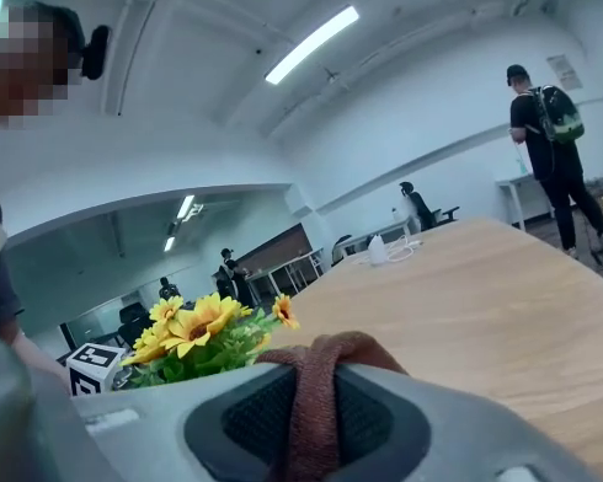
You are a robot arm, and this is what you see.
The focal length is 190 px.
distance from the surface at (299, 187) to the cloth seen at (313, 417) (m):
3.666
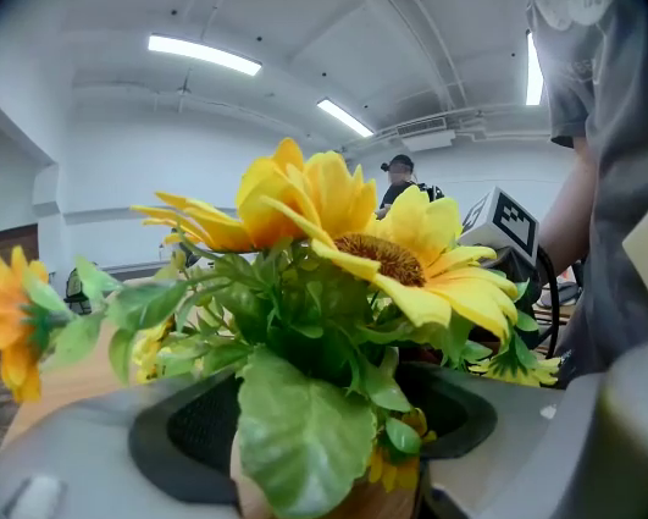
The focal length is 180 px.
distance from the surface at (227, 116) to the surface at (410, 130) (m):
3.130
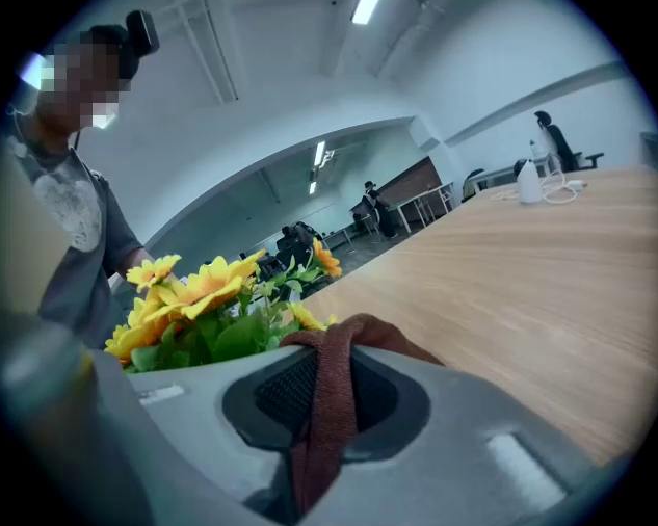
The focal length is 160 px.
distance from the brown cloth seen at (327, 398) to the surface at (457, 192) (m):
3.473
